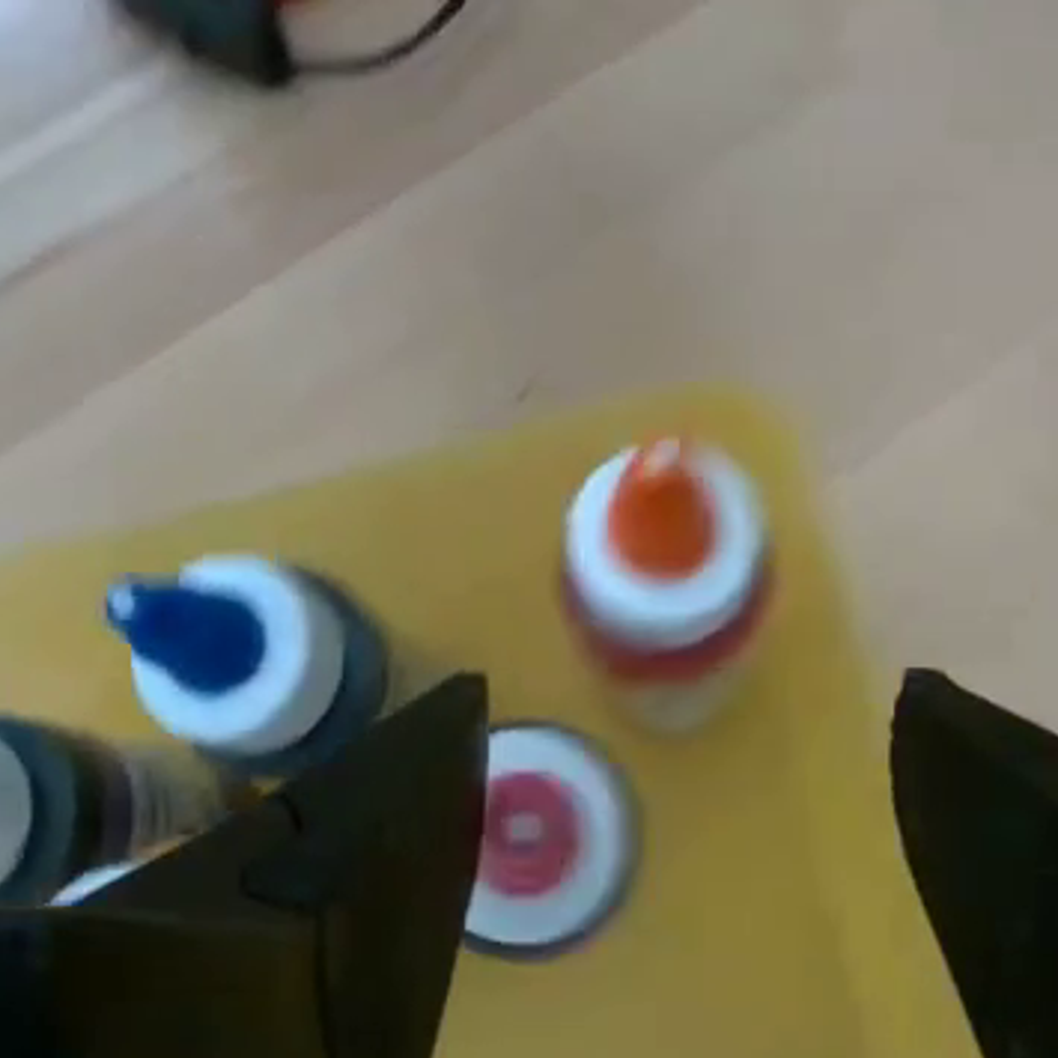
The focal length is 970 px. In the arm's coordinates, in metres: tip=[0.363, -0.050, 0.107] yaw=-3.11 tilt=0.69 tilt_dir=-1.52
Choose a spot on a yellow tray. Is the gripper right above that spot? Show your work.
Yellow tray: at (761, 967)
Where the gripper would land: (626, 802)
Gap right in the picture ≈ 0.028 m
Gap up in the picture ≈ -0.035 m
Picture right, in the arm's axes = (cos(yaw), sin(yaw)) = (cos(-3.11), sin(-3.11)) = (-1.000, -0.032)
Picture up, in the arm's axes = (-sin(yaw), cos(yaw)) = (0.032, -1.000)
Move = gap right × picture right + gap up × picture up = 0.028 × (-1.000, -0.032) + (-0.035) × (0.032, -1.000) = (-0.029, 0.034) m
Goal = tip + move = (0.363, -0.050) + (-0.029, 0.034) = (0.334, -0.016) m
Length of the move = √((-0.029)² + 0.034²) = 0.045 m
Lined up (within 0.02 m)? 0.045 ≥ 0.02, so no
